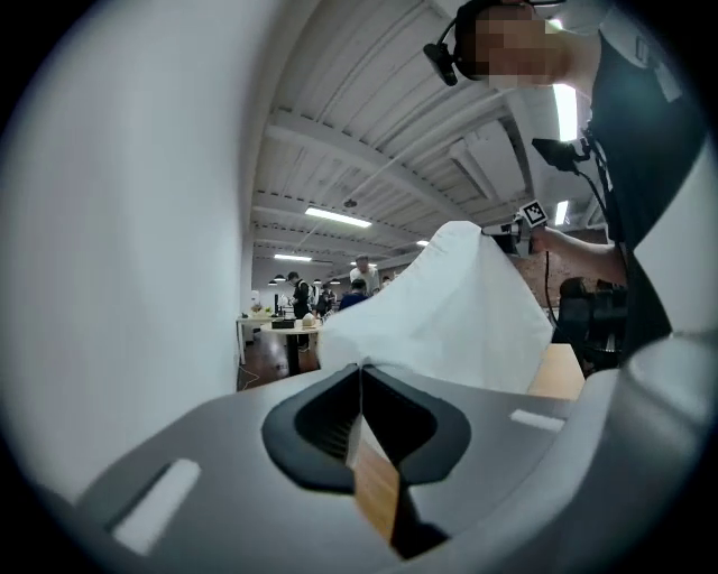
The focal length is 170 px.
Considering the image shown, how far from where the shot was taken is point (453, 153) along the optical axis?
5.127 ft

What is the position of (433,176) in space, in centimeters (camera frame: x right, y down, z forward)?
(127.8, -180.8, 240.0)

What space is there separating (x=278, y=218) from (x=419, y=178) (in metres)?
3.166

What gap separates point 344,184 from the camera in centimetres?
267.3

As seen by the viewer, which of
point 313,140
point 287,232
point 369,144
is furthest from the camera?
point 287,232

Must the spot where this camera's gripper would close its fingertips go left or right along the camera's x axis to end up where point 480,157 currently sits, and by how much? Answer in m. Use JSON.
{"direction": "right", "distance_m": 1.471}

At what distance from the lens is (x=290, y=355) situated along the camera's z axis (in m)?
2.228

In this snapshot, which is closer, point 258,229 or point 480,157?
point 480,157

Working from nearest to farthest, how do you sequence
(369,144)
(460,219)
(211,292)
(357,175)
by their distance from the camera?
(211,292)
(369,144)
(357,175)
(460,219)

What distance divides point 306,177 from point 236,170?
1447 millimetres

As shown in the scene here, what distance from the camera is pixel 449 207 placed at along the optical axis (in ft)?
9.726

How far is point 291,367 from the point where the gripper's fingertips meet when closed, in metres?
2.565

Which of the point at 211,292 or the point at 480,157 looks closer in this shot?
the point at 211,292

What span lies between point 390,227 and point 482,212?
241.1 centimetres

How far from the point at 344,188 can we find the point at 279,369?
3209 mm

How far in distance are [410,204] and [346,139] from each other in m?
2.148

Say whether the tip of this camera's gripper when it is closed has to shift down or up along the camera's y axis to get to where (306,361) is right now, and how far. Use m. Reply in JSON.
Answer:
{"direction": "down", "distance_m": 1.253}

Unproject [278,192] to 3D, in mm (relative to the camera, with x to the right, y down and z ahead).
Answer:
(-1434, -1698, 2717)

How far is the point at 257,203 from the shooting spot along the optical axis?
2611mm

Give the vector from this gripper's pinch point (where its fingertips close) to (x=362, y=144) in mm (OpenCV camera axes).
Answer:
(66, -1824, 1653)

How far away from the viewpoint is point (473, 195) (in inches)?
109.51

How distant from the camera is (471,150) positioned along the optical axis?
4.584 ft

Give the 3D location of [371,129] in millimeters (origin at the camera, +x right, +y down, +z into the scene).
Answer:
(176, -1838, 1577)

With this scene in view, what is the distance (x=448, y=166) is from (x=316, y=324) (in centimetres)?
300.0

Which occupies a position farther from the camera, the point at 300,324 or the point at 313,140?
the point at 300,324

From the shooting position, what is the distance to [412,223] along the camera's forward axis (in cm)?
430.1

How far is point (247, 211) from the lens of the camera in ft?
8.127
